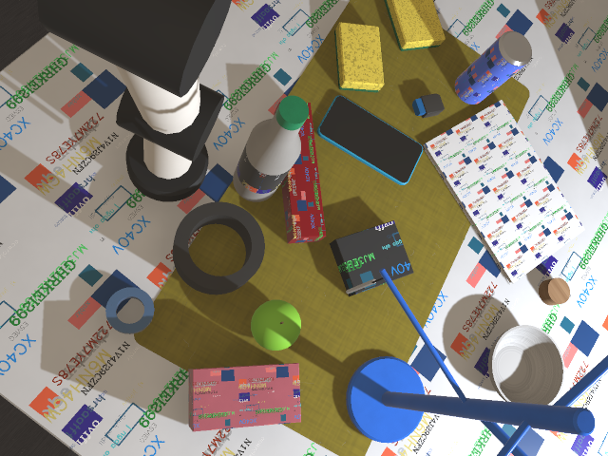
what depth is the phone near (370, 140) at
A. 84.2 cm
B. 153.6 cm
A
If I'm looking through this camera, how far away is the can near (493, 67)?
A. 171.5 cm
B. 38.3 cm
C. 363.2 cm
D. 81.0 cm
D
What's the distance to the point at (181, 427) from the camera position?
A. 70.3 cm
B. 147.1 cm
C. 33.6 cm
A
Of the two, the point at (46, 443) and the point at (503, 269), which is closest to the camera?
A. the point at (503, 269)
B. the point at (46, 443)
A
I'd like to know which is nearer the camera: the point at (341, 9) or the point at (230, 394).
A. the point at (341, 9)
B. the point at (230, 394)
B
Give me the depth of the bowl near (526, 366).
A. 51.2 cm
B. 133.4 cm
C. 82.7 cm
C
